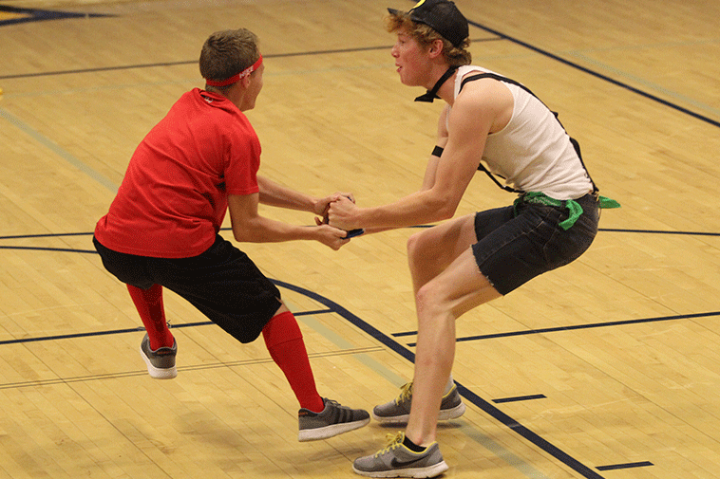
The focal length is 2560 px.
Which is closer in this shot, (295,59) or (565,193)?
(565,193)

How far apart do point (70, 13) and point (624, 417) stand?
13.9 meters

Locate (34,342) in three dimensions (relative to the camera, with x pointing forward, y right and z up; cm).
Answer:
(1021, -130, -41)

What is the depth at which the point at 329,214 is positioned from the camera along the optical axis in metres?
8.66

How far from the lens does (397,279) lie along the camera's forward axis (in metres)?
11.8

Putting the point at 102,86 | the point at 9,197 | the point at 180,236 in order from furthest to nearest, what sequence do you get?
the point at 102,86 > the point at 9,197 > the point at 180,236

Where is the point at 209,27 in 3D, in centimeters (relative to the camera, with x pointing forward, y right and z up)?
(2147, -126, 178)

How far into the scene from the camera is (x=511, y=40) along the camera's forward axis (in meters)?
21.2

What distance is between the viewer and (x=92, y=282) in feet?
37.8

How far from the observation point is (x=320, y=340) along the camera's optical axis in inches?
411

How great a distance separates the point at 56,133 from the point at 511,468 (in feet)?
26.7

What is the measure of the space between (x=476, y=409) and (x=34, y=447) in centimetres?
169

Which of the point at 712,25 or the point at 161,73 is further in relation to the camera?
the point at 712,25

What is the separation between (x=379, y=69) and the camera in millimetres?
19394

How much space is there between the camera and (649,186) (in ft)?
47.5

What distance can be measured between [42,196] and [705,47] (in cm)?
858

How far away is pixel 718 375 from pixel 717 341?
0.62m

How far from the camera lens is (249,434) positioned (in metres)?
8.85

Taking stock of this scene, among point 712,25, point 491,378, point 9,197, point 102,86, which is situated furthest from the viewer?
point 712,25

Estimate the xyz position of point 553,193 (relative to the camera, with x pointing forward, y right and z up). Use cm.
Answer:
(825, 62, 15)

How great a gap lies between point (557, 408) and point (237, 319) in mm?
1645

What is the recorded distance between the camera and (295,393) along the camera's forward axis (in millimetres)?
8485

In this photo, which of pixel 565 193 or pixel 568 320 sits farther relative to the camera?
pixel 568 320
